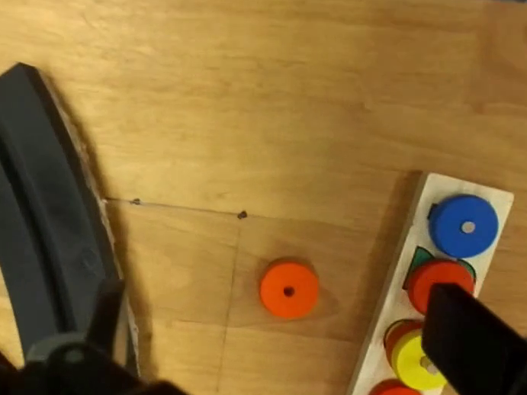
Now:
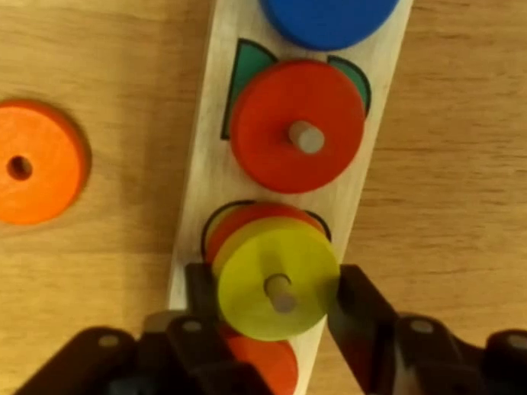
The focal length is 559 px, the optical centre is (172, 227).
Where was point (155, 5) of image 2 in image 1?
[359, 224]
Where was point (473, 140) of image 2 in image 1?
[512, 301]
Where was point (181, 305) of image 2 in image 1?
[359, 367]
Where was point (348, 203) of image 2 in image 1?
hidden
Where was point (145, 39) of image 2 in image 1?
[353, 238]
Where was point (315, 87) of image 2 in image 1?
[438, 272]
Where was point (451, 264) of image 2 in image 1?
hidden
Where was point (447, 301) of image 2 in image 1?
hidden
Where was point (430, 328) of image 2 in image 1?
on the gripper
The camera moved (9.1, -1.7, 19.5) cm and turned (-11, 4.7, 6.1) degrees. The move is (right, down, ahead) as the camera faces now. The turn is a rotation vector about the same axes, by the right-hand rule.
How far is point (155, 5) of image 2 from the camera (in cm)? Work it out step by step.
In image 1: (359, 224)
Lens distortion: small
Corrected for the turn = (359, 224) rotated by (11, -4.7, -6.1) degrees = (306, 99)
Disparity in x = 306 - 155 = 151 px
Pixels from centre = 306 - 172 = 134 px
Depth = (focal length * move right - pixels from centre * move ahead) / disparity = (559 * 9.1 - 134 * 19.5) / 151 = (5086.9 - 2613) / 151 = 2473.9 / 151 = 16.4 cm
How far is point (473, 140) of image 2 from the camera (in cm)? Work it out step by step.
In image 1: (512, 301)
Lens distortion: small
Corrected for the turn = (512, 301) rotated by (11, -4.7, -6.1) degrees = (452, 160)
Disparity in x = 452 - 473 = -21 px
Pixels from centre = 452 - 172 = 280 px
Depth = (focal length * move right - pixels from centre * move ahead) / disparity = (559 * 9.1 - 280 * 19.5) / (-21) = (5086.9 - 5460) / (-21) = -373.1 / (-21) = 17.8 cm
